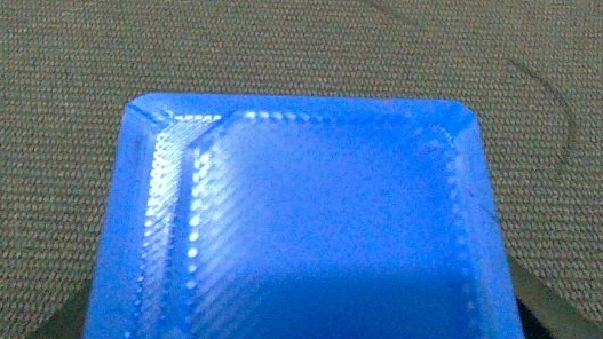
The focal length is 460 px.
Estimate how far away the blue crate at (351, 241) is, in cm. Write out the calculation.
Physical size ~ 5.4 cm
Edges: (102, 241), (501, 241)
Size in the image = 501 - 102 = 399 px
Depth = focal length * physical size / size in the image = 460 * 5.4 / 399 = 6.2 cm
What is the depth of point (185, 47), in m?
0.147
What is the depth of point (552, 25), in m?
0.158
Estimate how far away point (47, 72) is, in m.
0.142
